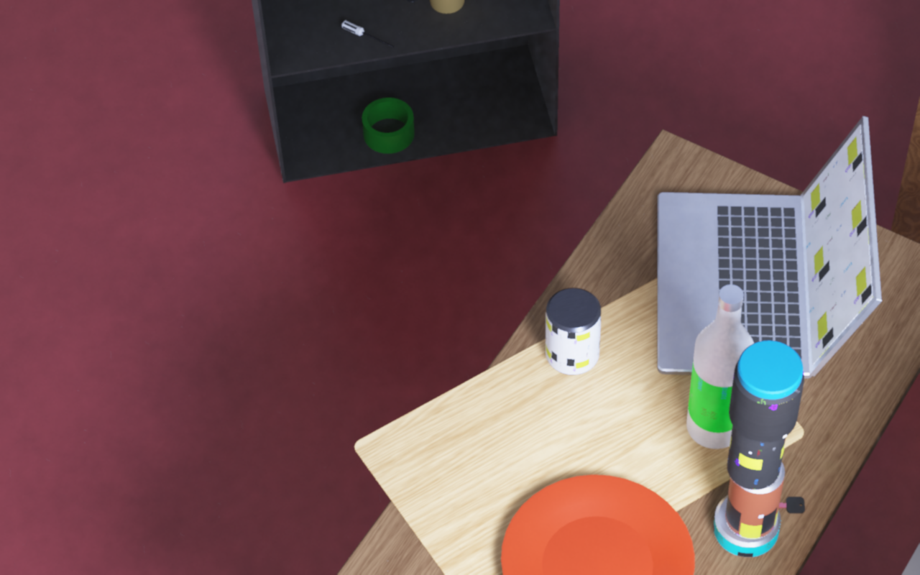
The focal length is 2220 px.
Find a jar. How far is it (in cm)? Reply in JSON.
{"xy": [766, 392], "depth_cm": 257.3}
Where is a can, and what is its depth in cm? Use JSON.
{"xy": [573, 330], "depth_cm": 296.9}
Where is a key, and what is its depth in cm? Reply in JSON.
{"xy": [793, 504], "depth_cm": 292.6}
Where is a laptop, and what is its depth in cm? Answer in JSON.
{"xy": [773, 260], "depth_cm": 314.7}
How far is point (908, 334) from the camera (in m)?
3.085
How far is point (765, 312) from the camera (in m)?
3.095
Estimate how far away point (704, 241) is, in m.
3.172
